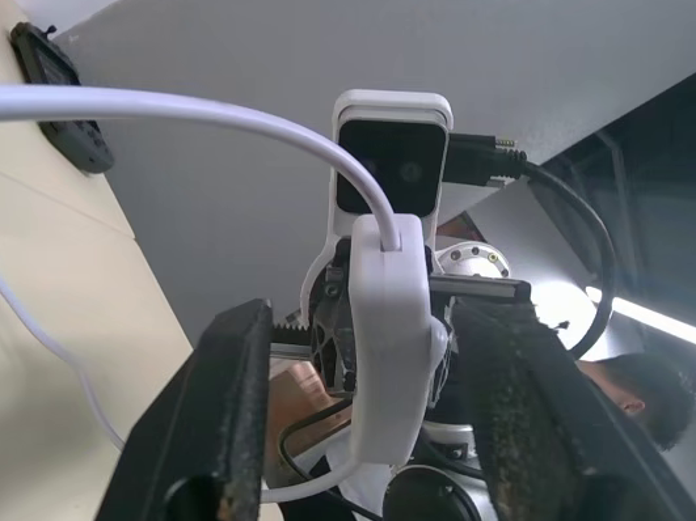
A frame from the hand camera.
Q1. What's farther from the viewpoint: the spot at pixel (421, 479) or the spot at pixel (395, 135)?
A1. The spot at pixel (421, 479).

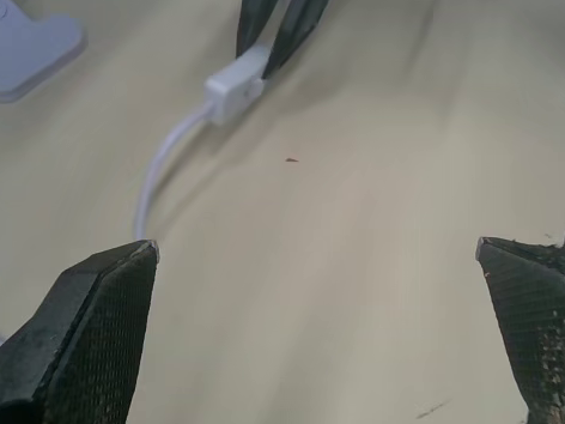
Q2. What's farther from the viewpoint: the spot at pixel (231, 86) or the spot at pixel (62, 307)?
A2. The spot at pixel (231, 86).

